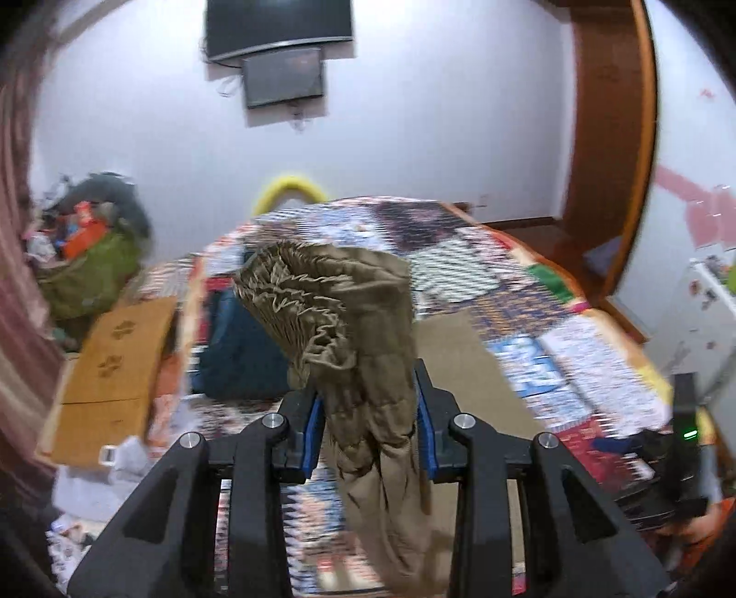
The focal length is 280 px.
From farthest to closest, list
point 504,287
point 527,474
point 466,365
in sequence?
point 504,287 → point 466,365 → point 527,474

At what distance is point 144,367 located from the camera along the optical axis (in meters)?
0.454

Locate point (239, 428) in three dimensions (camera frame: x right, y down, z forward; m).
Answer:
(-0.196, 0.200, 0.361)

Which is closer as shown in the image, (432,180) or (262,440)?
(262,440)

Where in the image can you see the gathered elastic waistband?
(318, 304)

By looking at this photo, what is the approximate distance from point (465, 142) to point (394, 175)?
52.9cm

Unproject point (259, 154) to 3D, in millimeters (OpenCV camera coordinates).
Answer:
(-562, -726, 1244)

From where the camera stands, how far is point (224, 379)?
0.375m

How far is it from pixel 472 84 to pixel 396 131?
61.4 cm

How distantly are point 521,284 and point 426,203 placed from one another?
0.442 metres

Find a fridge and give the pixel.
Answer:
(709,313)

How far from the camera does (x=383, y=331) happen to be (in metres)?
0.084

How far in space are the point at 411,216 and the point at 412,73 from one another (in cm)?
109.0

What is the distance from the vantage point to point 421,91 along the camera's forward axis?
1.255 m

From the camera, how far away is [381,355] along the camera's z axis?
0.086 meters

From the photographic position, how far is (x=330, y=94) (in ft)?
3.805

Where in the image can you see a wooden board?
(115, 359)

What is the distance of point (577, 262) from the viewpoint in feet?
5.208

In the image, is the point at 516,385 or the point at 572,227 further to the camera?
the point at 572,227

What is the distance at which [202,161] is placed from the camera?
3.794ft
